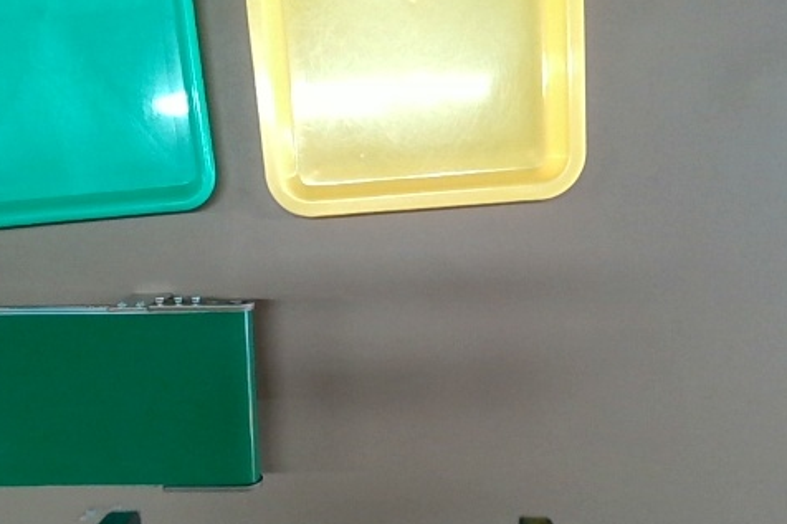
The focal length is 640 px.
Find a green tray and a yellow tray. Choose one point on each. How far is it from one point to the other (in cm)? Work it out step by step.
Green tray: pixel (37, 23), depth ≈ 52.7 cm
Yellow tray: pixel (415, 25), depth ≈ 52.6 cm
Difference across the image ≈ 31.4 cm
Depth difference = 52.7 − 52.6 = 0.1 cm
Distance = √(difference across the image² + depth difference²) = √(31.4² + 0.1²) = 31.4 cm
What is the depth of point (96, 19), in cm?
52.6
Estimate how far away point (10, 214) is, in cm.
54.1
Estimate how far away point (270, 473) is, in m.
0.608
